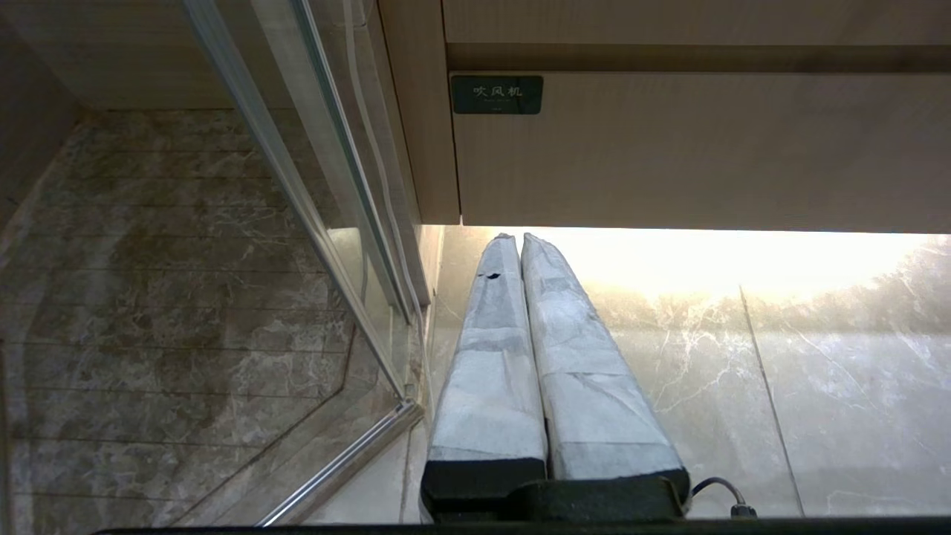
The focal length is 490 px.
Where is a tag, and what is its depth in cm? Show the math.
Pixel: (497, 94)
Endpoints: (450, 94), (541, 95)
Size in the image = sqrt((541 - 450)^2 + (95 - 94)^2) = 91 px
Actual size: about 9.6 cm
Distance = focal length * actual size / size in the image = 490 * 9.6 / 91 = 51.7 cm
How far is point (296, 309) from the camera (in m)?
0.811
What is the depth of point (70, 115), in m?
1.015
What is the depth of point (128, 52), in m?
0.942
